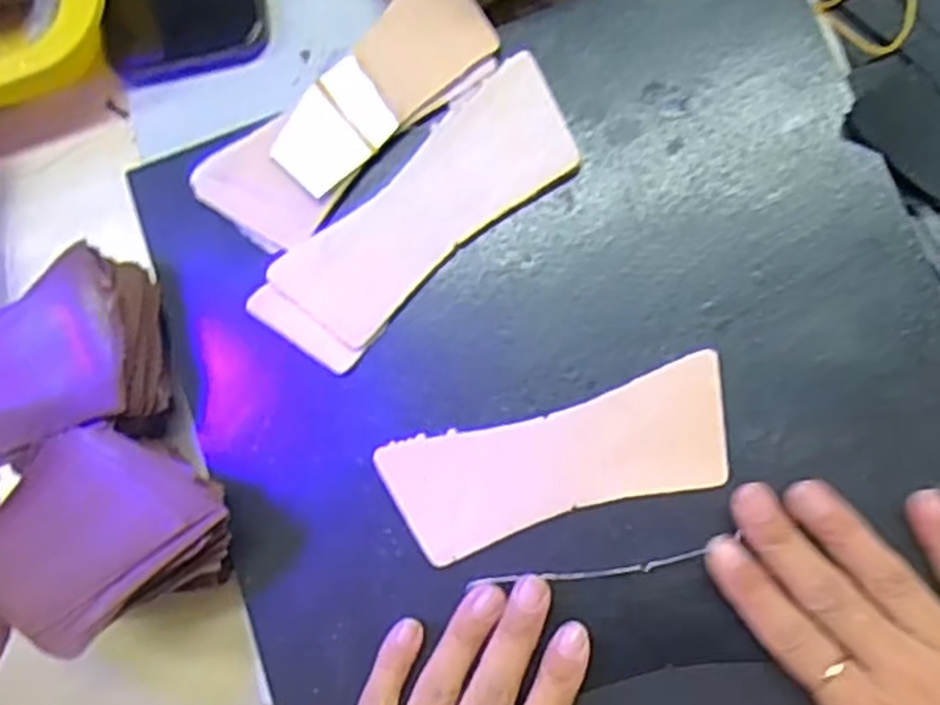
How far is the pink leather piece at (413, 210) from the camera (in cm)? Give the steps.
Edge pixels: (283, 336), (555, 98)
Physical span ≈ 15.2 cm
Span in the image = √((555 − 283)² + (336 − 98)²) = 361 px
Focal length ≈ 850 px
Distance from the camera = focal length × physical span / span in the image = 850 × 15.2 / 361 = 35.8 cm
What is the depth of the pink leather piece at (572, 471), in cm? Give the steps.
Edge pixels: (397, 510), (723, 413)
Physical span ≈ 13.8 cm
Span in the image = √((723 − 397)² + (510 − 413)²) = 340 px
Distance from the camera = focal length × physical span / span in the image = 850 × 13.8 / 340 = 34.5 cm
